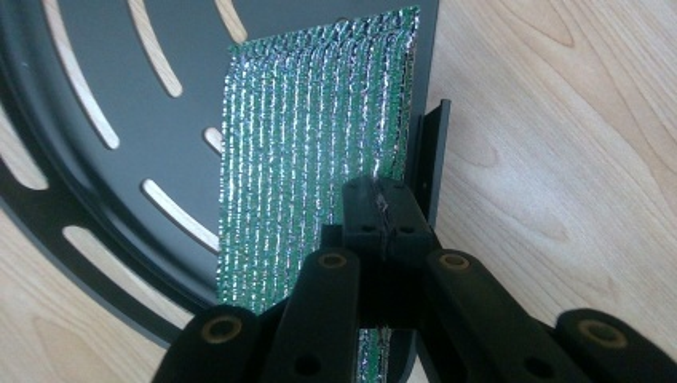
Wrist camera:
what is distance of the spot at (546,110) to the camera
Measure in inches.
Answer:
6.4 inches
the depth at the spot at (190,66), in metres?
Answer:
0.164 metres
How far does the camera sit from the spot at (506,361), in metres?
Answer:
0.047 metres
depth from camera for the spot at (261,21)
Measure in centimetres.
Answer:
16.3 centimetres
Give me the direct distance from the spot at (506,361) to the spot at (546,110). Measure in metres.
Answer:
0.151 metres
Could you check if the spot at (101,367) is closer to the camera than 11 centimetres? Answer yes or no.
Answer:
No
